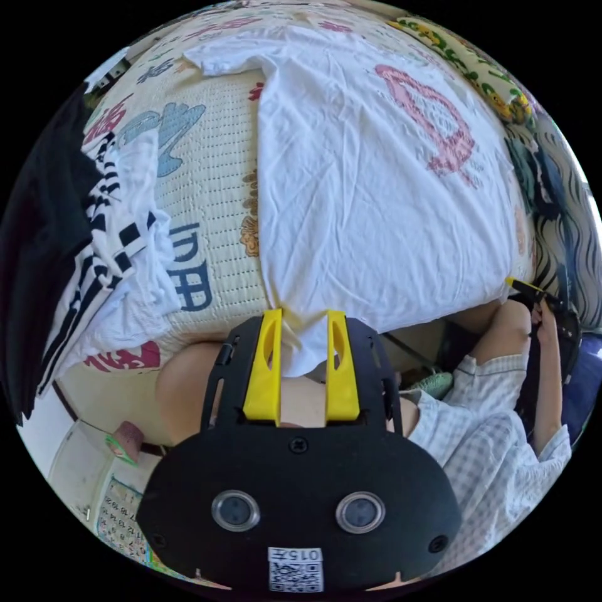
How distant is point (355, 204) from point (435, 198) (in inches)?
5.55

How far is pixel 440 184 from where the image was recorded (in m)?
0.176

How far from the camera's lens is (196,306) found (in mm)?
164

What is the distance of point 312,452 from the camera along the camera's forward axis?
43 millimetres

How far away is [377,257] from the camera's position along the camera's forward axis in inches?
7.34

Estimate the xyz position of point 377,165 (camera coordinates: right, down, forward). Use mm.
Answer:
(89, -169, 159)

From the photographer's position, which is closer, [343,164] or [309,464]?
[309,464]

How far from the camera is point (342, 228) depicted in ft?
0.558

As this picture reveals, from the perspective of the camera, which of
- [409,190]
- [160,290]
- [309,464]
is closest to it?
[309,464]

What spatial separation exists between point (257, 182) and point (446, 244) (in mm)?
264

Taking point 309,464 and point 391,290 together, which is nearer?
point 309,464

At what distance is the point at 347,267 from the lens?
18.2 cm

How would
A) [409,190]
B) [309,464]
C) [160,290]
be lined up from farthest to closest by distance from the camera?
[409,190] > [160,290] > [309,464]

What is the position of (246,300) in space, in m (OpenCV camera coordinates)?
(-0.058, -0.006, 0.174)

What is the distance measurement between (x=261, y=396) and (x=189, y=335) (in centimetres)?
15.8

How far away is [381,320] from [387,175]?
0.185 metres

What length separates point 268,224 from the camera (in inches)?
6.12

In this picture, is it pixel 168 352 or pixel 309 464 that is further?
pixel 168 352

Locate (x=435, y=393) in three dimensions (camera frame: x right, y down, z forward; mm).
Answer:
(276, 181, 278)

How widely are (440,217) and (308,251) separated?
0.208 meters

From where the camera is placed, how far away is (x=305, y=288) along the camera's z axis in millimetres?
177

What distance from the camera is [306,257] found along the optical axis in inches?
6.68

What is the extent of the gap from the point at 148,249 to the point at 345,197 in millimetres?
198
